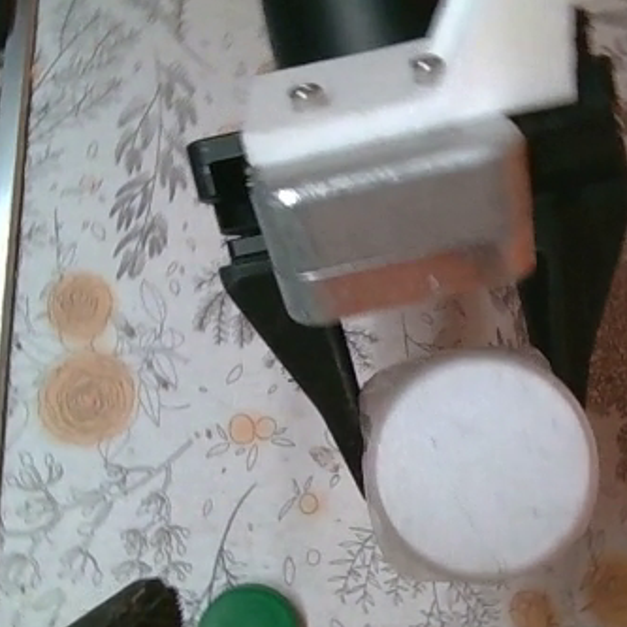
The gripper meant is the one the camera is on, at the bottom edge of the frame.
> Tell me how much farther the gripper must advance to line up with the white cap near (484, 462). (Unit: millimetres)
28
